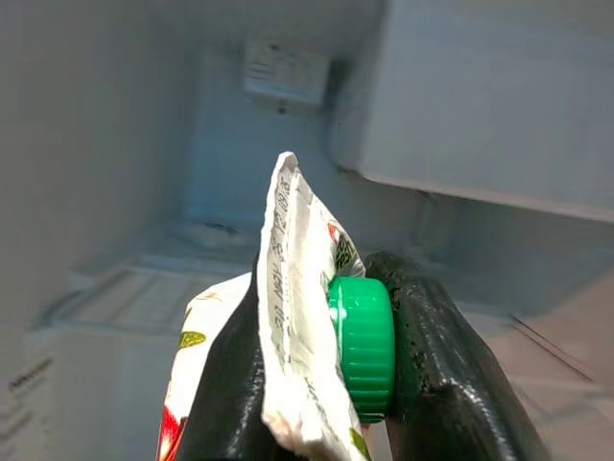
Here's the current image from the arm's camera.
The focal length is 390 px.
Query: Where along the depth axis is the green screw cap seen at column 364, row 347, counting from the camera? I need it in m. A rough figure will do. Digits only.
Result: 0.07
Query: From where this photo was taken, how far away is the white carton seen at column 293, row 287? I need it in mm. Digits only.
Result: 69
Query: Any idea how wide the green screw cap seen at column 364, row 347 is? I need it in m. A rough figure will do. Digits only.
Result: 0.01
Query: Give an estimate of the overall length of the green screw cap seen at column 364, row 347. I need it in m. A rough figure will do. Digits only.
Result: 0.03
